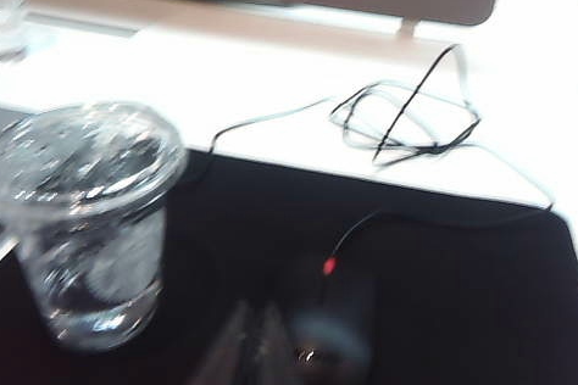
After swapping the coffee cup with the black mouse, is the coffee cup on the left or right side of the black mouse, as seen by the camera?
A. right B. left
A
To grab the black mouse from the side while staying clear of the coffee cup, approach from its right or left side, camera's view?
A. left B. right
B
Sorting by position in the frame with the lowest in the image listed first, which of the coffee cup or the black mouse comes first?
A. the coffee cup B. the black mouse
B
